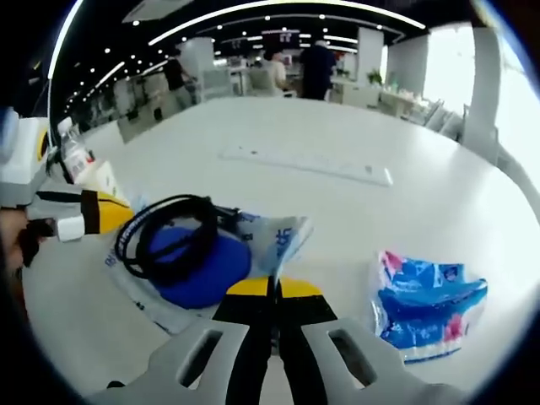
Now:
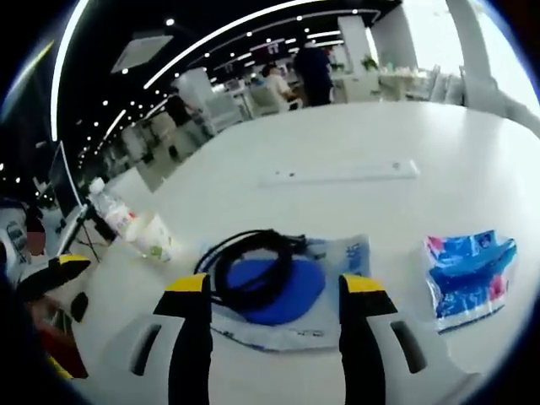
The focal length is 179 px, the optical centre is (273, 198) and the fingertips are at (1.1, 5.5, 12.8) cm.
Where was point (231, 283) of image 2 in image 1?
[152, 249]
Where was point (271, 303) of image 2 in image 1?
[186, 280]
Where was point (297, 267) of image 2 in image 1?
[221, 245]
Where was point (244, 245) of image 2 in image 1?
[175, 211]
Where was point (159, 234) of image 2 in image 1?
[104, 183]
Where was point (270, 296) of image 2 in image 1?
[187, 273]
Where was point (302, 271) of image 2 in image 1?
[225, 251]
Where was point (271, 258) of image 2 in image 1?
[195, 228]
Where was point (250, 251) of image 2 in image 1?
[180, 218]
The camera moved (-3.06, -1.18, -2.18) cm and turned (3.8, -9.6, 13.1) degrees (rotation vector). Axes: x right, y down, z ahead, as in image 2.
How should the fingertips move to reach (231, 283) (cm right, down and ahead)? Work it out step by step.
Same point in image 1: (152, 249)
Lens distortion: too large to triangulate
Depth ≈ 17.6 cm
Right of the camera ≈ -4.6 cm
Down from the camera ≈ 9.3 cm
Offset = (right, down, depth) - fingertips = (-4.6, 9.3, 17.6) - (1.1, 5.5, 12.8) = (-5.7, 3.8, 4.8) cm
Would the fingertips close on that exact spot? no
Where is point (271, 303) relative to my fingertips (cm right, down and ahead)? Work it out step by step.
Same point in image 1: (186, 280)
Lens distortion: too large to triangulate
Depth ≈ 14.8 cm
Right of the camera ≈ -0.2 cm
Down from the camera ≈ 9.8 cm
Offset = (right, down, depth) - fingertips = (-0.2, 9.8, 14.8) - (1.1, 5.5, 12.8) = (-1.3, 4.3, 2.0) cm
Would the fingertips close on that exact spot? no
